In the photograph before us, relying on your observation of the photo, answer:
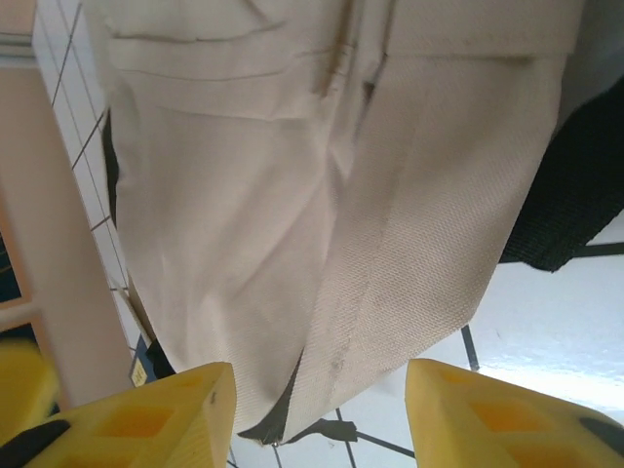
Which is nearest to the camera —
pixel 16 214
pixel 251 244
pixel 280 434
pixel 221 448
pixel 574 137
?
pixel 221 448

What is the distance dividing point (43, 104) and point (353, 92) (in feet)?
2.38

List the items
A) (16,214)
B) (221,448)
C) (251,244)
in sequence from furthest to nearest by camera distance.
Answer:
1. (16,214)
2. (251,244)
3. (221,448)

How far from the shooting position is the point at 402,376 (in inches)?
7.45

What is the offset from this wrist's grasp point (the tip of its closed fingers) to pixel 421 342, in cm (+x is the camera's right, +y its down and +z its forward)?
(3.1, -0.3, 2.2)

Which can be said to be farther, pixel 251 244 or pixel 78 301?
pixel 78 301

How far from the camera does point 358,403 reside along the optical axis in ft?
0.72

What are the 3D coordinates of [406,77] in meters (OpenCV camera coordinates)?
(0.028, -0.048, 0.115)

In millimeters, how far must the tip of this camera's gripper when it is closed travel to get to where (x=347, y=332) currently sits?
33

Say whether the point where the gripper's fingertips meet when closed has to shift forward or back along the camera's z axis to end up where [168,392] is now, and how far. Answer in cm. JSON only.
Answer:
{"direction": "back", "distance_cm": 1.9}

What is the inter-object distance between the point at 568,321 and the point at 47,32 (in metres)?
0.65

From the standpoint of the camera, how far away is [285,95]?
0.16 meters

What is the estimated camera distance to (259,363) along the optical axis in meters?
0.16

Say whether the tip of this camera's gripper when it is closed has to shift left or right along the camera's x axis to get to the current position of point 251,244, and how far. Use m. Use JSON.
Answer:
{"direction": "left", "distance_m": 0.032}

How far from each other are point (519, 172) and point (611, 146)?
0.03 m

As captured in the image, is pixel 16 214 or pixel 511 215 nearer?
pixel 511 215

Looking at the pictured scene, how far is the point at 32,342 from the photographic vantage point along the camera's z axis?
60.7cm

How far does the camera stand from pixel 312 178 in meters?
0.16

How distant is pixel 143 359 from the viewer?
0.53 meters

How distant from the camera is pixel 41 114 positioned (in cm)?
64.8

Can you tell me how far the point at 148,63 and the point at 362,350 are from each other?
220 mm

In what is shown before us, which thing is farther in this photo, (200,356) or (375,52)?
(200,356)

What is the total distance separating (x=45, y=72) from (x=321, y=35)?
621mm

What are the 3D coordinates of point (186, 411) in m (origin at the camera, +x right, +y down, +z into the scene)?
(-0.022, 0.030, 0.066)

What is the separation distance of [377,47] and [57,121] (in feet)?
2.13

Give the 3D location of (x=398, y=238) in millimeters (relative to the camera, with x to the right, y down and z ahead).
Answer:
(26, 0, 115)

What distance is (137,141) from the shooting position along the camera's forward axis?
0.969 feet
